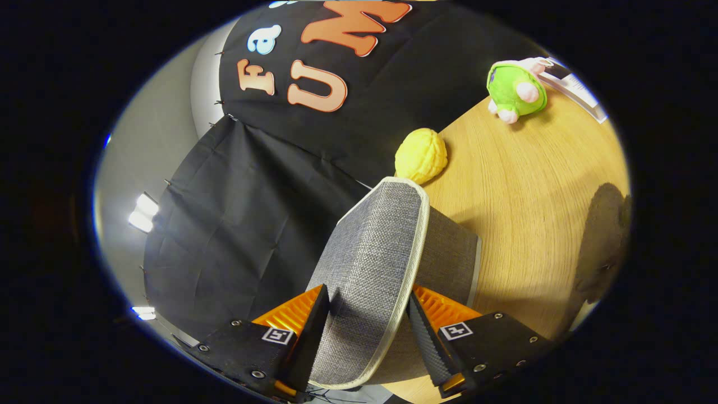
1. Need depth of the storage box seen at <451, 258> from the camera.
Roughly 0.19 metres.
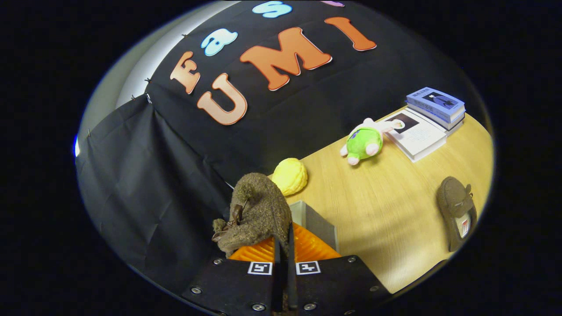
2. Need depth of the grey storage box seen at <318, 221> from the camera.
Roughly 0.26 metres.
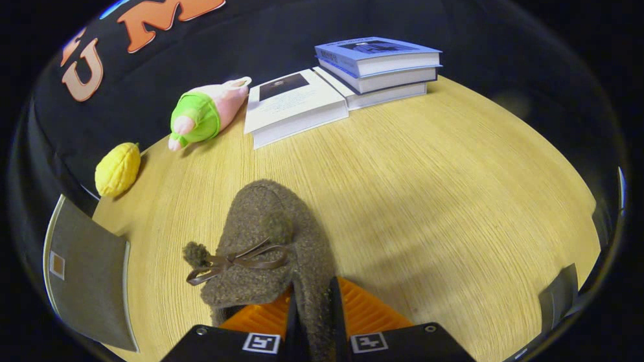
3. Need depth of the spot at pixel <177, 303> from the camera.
Roughly 0.16 metres.
